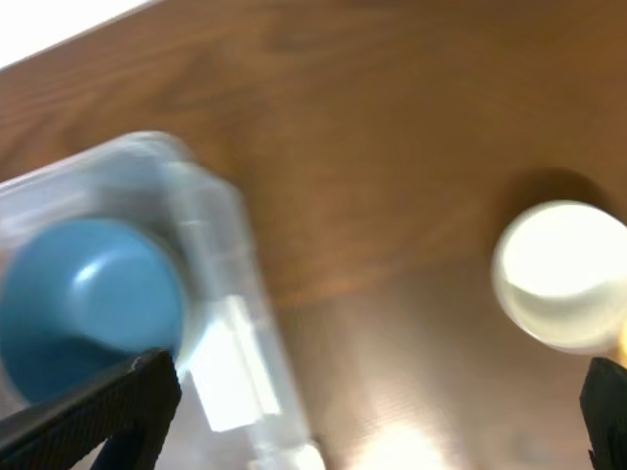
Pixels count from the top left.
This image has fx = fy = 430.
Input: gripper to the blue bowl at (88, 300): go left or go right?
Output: For the blue bowl, it's left.
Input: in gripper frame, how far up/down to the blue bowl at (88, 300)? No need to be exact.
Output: It's 15 centimeters down in the gripper's frame.
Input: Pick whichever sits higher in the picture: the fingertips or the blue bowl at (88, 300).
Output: The blue bowl at (88, 300) is higher in the picture.
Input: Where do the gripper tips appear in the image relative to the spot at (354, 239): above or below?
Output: The gripper tips appear below the spot at (354, 239) in the image.
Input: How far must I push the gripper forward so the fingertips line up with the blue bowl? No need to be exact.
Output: Around 26 centimeters forward.
